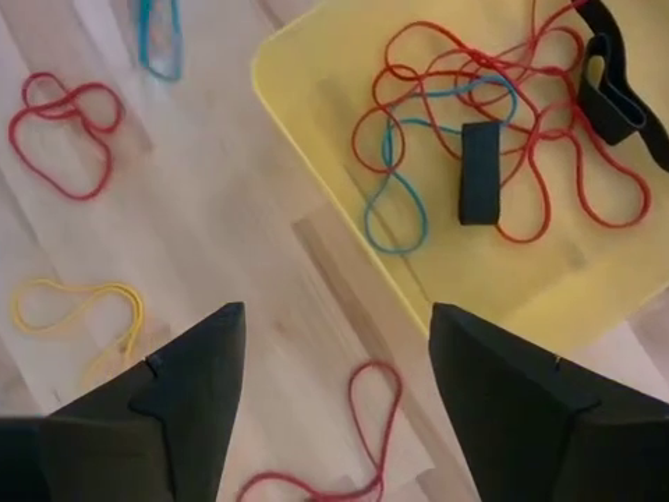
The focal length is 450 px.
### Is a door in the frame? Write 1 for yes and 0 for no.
0

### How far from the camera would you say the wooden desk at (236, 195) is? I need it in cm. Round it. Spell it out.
Twenty-six centimetres

